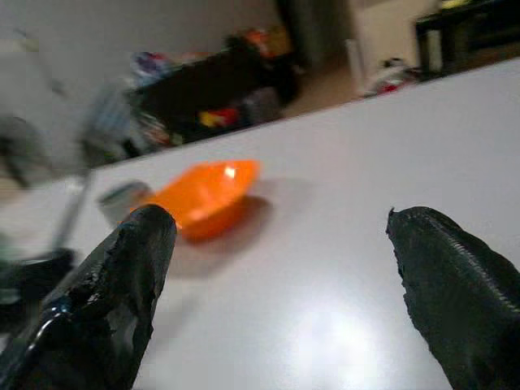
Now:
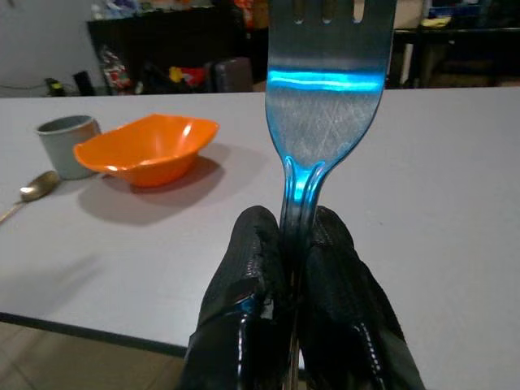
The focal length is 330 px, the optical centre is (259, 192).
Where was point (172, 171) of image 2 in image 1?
[225, 217]
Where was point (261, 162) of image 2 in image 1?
[309, 189]
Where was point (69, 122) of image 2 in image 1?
[122, 188]
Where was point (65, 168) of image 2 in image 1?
hidden
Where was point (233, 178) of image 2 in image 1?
[285, 211]
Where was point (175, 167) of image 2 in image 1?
[226, 213]
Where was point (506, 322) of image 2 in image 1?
out of view
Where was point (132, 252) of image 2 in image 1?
[203, 307]
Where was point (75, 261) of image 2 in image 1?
hidden
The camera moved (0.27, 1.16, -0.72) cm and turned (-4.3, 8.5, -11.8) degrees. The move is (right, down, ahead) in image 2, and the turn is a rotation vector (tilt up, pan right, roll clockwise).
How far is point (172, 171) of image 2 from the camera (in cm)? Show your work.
In image 1: (225, 217)
Lens distortion: small
Without the rotation = (225, 217) rotated by (4.3, -8.5, 11.8) degrees = (173, 180)
Parallax in y = 180 − 171 = 9 px, too small to triangulate
Depth by eye ≈ 42.1 cm
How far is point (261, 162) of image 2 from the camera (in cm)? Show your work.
In image 1: (309, 189)
Lens distortion: small
Without the rotation = (309, 189) rotated by (4.3, -8.5, 11.8) degrees = (262, 170)
Parallax in y = 170 − 162 = 8 px, too small to triangulate
Depth by eye ≈ 46.8 cm
